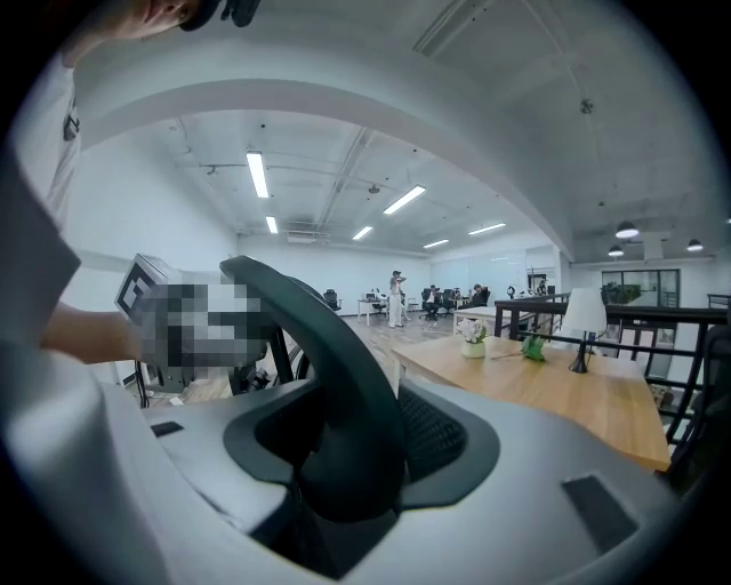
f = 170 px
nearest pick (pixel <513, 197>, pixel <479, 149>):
pixel <479, 149>
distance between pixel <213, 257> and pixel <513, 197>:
5.91 m
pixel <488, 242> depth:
4.72 m
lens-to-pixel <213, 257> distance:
3.48 m
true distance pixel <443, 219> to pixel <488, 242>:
1.65 m
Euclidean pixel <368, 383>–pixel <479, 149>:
1.78 m
